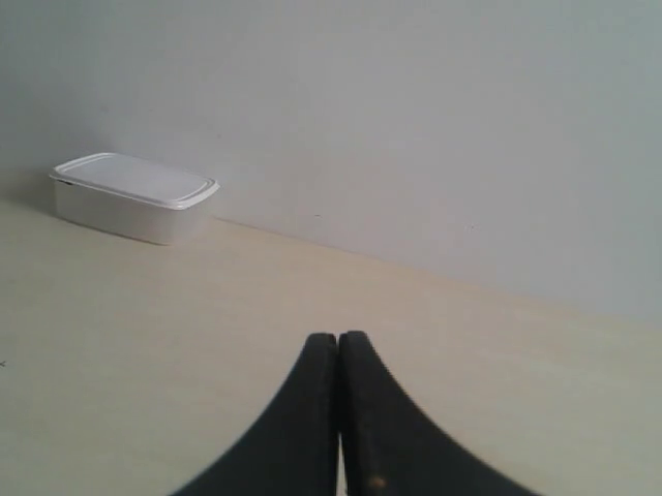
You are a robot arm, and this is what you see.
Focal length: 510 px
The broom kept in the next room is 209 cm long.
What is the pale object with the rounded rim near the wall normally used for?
Storing food or small items
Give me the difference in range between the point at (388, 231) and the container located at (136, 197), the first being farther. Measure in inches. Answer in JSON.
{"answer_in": 3.6}
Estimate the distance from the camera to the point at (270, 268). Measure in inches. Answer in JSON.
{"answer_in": 25.0}
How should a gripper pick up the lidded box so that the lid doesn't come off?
Grip it by the sides of its body rather than lifting it by the lid.
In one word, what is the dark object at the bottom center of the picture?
Gripper
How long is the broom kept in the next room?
209 cm
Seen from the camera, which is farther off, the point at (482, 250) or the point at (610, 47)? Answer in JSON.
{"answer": "point at (482, 250)"}
